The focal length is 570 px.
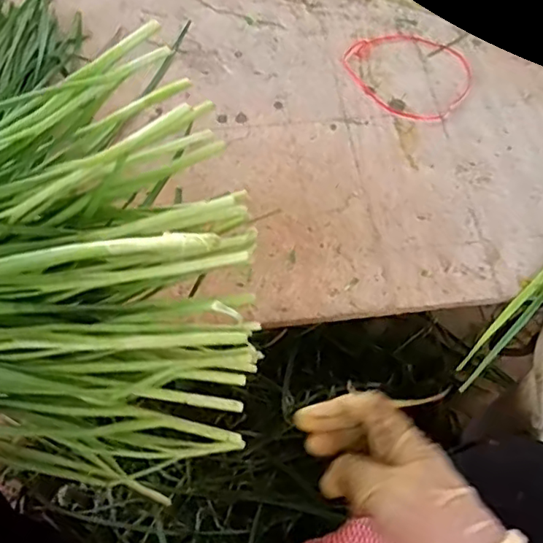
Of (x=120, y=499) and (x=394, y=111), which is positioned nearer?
(x=394, y=111)

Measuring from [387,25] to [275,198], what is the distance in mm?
260

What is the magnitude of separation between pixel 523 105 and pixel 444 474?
0.412m

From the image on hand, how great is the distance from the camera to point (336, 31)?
2.027ft

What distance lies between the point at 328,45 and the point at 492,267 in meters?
0.297

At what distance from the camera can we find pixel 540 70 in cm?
58.9

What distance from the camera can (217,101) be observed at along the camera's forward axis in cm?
56.5

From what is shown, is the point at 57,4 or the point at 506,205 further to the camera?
the point at 57,4

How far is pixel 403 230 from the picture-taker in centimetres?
50.2

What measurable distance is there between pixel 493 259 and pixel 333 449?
0.236 m

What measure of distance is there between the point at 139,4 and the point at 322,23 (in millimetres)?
205

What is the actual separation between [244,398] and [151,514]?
17.3 cm

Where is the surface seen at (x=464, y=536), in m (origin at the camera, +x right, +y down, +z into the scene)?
(0.095, 0.130, 0.279)

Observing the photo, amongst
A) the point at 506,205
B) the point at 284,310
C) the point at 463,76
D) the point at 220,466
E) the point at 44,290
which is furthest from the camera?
the point at 220,466

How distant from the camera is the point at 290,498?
628 millimetres

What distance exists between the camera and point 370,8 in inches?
24.92

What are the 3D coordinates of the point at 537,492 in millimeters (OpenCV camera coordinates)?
(160, 132, 341)

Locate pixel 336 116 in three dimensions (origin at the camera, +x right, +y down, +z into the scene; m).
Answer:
(0.064, -0.153, 0.559)

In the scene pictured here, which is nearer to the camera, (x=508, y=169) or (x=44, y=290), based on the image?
(x=44, y=290)

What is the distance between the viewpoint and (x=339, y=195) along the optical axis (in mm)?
519

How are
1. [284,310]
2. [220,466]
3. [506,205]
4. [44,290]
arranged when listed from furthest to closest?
[220,466] → [506,205] → [284,310] → [44,290]

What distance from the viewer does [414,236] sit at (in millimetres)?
500

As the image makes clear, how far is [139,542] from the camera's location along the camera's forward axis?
646mm
